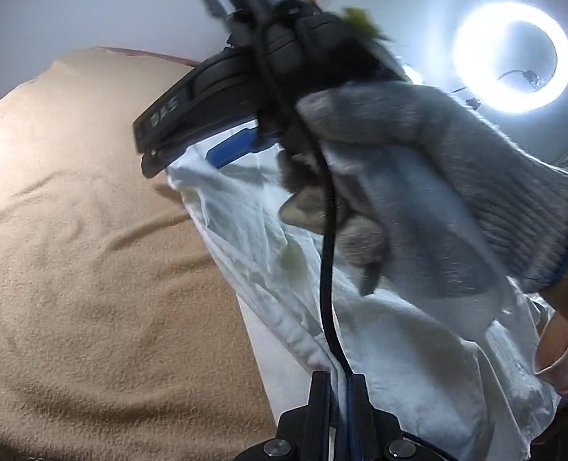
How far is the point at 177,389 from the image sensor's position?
14.6 centimetres

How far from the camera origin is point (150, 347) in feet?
0.52

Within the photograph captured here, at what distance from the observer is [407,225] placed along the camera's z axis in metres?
0.13

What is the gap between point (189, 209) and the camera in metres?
0.24

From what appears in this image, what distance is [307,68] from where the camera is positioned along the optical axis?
117 mm

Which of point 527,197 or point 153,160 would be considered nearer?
point 527,197

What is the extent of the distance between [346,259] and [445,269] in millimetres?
47

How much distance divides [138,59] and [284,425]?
55.3cm

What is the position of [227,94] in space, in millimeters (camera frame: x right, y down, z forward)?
(-25, -58, 134)

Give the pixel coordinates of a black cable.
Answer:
(328, 263)

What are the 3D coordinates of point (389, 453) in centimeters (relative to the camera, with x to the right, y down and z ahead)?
(2.4, 5.2, 6.4)

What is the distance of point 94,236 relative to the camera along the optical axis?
0.20 meters

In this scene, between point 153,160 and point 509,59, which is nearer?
point 153,160

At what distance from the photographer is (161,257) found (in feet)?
0.67

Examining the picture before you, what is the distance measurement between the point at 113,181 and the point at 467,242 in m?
0.24

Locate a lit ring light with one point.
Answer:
[514, 58]

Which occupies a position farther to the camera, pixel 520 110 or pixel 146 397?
pixel 520 110

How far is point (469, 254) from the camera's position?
0.12 m
